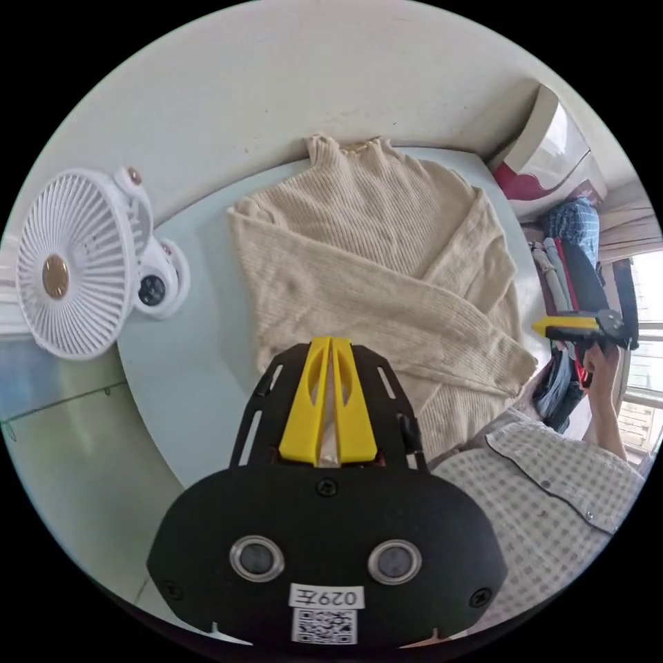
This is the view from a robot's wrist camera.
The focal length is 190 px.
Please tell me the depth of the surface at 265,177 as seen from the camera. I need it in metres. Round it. Its depth is about 0.24 m.
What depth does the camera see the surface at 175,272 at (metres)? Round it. It's about 0.21 m away.
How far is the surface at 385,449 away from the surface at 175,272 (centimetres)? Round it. Close to 32 cm.
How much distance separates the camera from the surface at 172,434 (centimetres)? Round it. Approximately 24 cm.
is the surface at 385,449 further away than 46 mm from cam Yes.
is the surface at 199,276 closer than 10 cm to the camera No.
